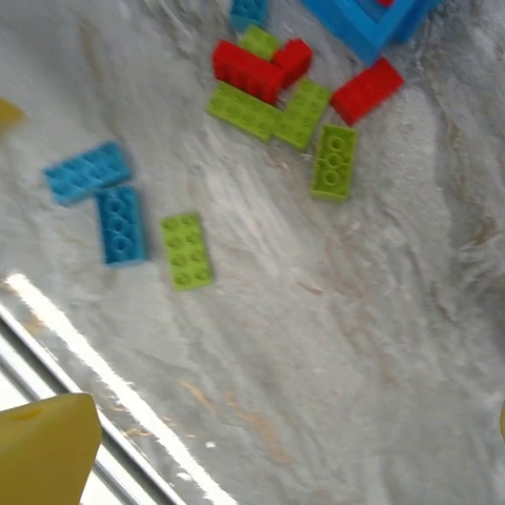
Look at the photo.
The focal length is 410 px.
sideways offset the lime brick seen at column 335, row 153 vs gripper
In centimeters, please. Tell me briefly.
About 3.5 cm to the right, I think.
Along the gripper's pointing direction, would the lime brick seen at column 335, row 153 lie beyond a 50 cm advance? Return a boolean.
false
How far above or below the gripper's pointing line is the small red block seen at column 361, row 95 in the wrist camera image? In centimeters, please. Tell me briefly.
Roughly 4.3 cm up.
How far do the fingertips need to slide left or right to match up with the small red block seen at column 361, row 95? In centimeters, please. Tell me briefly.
Roughly 6.0 cm to the right for the small red block seen at column 361, row 95.
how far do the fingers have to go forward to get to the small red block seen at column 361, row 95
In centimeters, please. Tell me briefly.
About 33.1 cm along the axis.
